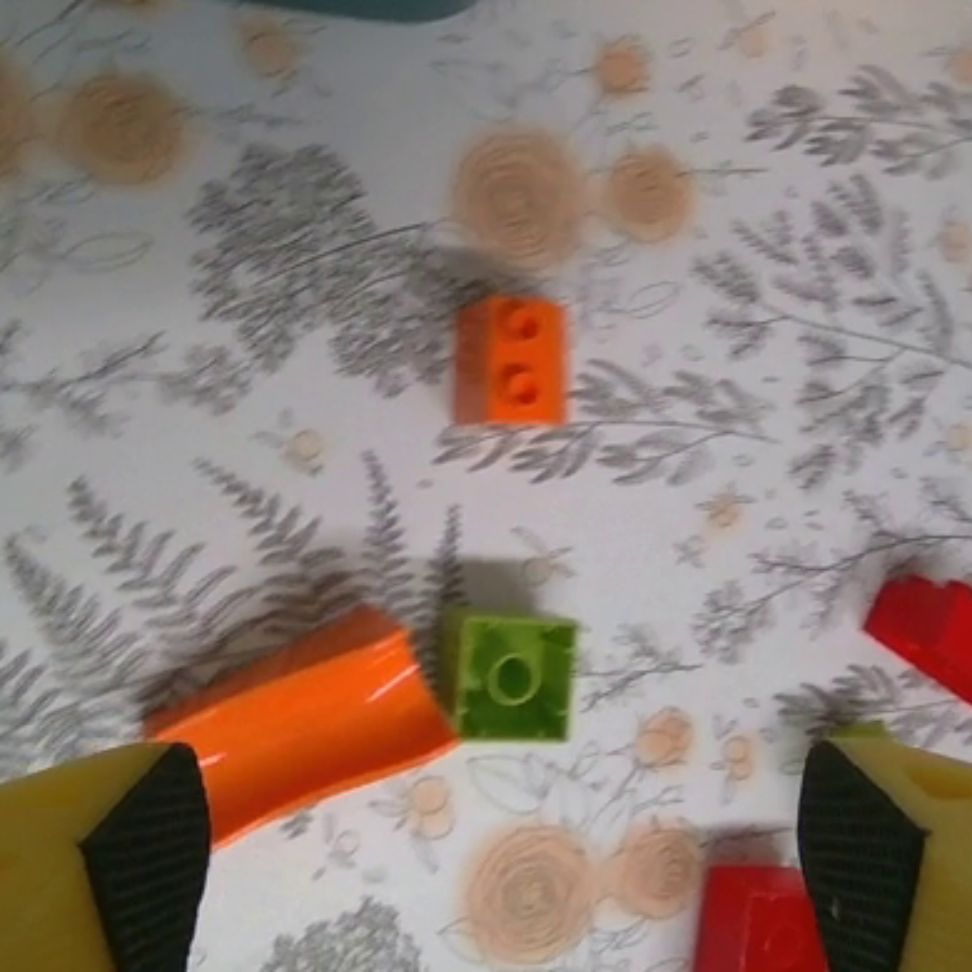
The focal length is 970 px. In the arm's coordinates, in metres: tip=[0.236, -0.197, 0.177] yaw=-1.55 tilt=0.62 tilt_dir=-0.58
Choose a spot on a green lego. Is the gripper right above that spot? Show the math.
Green lego: at (514, 671)
Where the gripper would land: (257, 598)
Offset right in the image ≈ 0.063 m
Offset up in the image ≈ -0.020 m
Image right, in the arm's axes = (cos(yaw), sin(yaw)) = (cos(-1.55), sin(-1.55)) = (0.021, -1.000)
Image up, in the arm's axes = (-sin(yaw), cos(yaw)) = (1.000, 0.021)
Move = offset right × image right + offset up × image up = 0.063 × (0.021, -1.000) + (-0.020) × (1.000, 0.021) = (-0.019, -0.063) m
Target = tip + move = (0.236, -0.197) + (-0.019, -0.063) = (0.217, -0.260) m
Length of the move = √((-0.019)² + (-0.063)²) = 0.066 m
Lined up (within 0.02 m)? 0.066 ≥ 0.02, so no
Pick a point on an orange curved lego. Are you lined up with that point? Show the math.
Orange curved lego: at (302, 721)
Where the gripper would land: (257, 598)
Offset right in the image ≈ 0.007 m
Offset up in the image ≈ -0.027 m
Image right, in the arm's axes = (cos(yaw), sin(yaw)) = (cos(-1.55), sin(-1.55)) = (0.021, -1.000)
Image up, in the arm's axes = (-sin(yaw), cos(yaw)) = (1.000, 0.021)
Move = offset right × image right + offset up × image up = 0.007 × (0.021, -1.000) + (-0.027) × (1.000, 0.021) = (-0.027, -0.008) m
Target = tip + move = (0.236, -0.197) + (-0.027, -0.008) = (0.209, -0.205) m
Length of the move = √((-0.027)² + (-0.008)²) = 0.028 m
Lined up (within 0.02 m)? 0.028 ≥ 0.02, so no
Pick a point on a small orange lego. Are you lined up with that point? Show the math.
Small orange lego: at (509, 360)
Where the gripper would land: (257, 598)
Offset right in the image ≈ 0.058 m
Offset up in the image ≈ 0.059 m
Image right, in the arm's axes = (cos(yaw), sin(yaw)) = (cos(-1.55), sin(-1.55)) = (0.021, -1.000)
Image up, in the arm's axes = (-sin(yaw), cos(yaw)) = (1.000, 0.021)
Move = offset right × image right + offset up × image up = 0.058 × (0.021, -1.000) + 0.059 × (1.000, 0.021) = (0.060, -0.057) m
Target = tip + move = (0.236, -0.197) + (0.060, -0.057) = (0.296, -0.254) m
Length of the move = √(0.060² + (-0.057)²) = 0.083 m
Lined up (within 0.02 m)? 0.083 ≥ 0.02, so no
